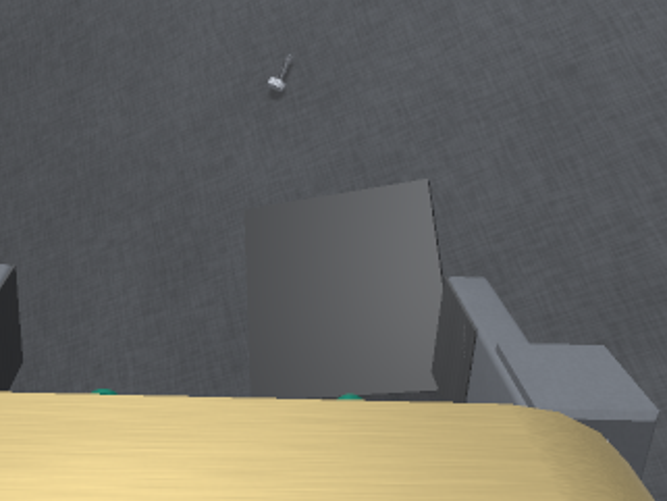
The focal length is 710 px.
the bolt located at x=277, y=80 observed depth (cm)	37.8
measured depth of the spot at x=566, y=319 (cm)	32.0
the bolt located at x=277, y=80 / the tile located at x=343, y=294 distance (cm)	12.3
